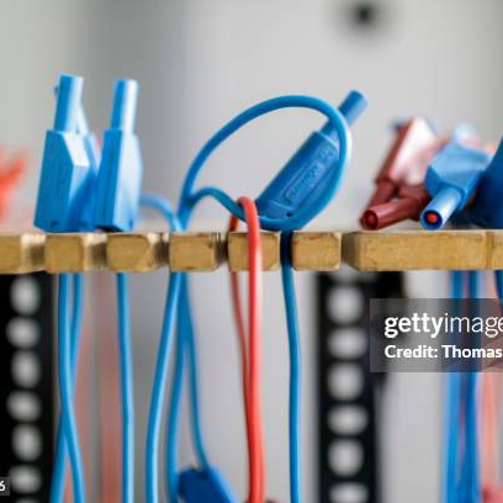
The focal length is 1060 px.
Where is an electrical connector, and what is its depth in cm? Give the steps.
Pixel: (63, 164)
Opposite edges: (58, 231), (70, 75)
Span in the image = sqrt((70 - 58)^2 + (231 - 75)^2) = 156 px
True span: about 5.4 cm
Depth = focal length * true span / span in the image = 1060 * 5.4 / 156 = 36.7 cm
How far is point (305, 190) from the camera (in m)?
0.370
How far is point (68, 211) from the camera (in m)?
0.366
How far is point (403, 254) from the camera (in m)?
0.342
